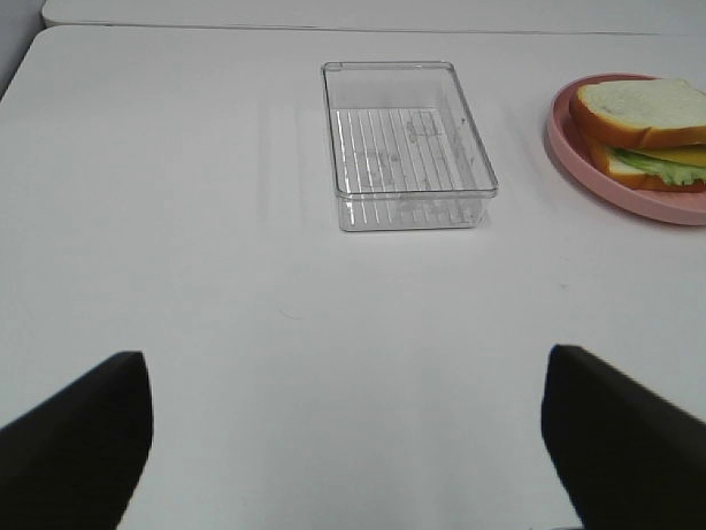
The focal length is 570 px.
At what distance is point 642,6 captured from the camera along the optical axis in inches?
30.47

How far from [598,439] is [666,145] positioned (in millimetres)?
490

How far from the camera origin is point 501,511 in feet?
1.133

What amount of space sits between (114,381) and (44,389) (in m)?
0.317

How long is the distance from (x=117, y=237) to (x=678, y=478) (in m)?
0.446

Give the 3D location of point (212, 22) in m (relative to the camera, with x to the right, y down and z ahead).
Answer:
(-0.169, -0.292, 0.672)

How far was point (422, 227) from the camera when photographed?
1.581 ft

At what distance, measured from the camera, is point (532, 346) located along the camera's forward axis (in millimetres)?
420

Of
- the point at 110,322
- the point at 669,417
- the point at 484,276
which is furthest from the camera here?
the point at 484,276

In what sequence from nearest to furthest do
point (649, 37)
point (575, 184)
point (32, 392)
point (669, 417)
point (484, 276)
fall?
point (669, 417) < point (32, 392) < point (484, 276) < point (575, 184) < point (649, 37)

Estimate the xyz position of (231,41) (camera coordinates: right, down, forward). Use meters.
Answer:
(-0.141, -0.260, 0.651)

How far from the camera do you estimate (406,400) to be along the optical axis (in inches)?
15.17

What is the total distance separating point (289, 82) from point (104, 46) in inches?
8.45

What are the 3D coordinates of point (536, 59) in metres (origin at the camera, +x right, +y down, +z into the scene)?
(0.218, -0.245, 0.673)

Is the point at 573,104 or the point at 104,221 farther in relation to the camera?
the point at 573,104

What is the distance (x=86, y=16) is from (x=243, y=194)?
35.8 centimetres

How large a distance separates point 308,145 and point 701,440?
492mm

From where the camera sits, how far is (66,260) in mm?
438

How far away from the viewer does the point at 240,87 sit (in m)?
0.596

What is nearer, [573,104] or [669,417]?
[669,417]

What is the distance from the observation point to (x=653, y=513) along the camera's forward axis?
0.283 ft

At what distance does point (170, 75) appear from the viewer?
0.600 metres

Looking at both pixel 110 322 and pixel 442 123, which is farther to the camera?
pixel 442 123
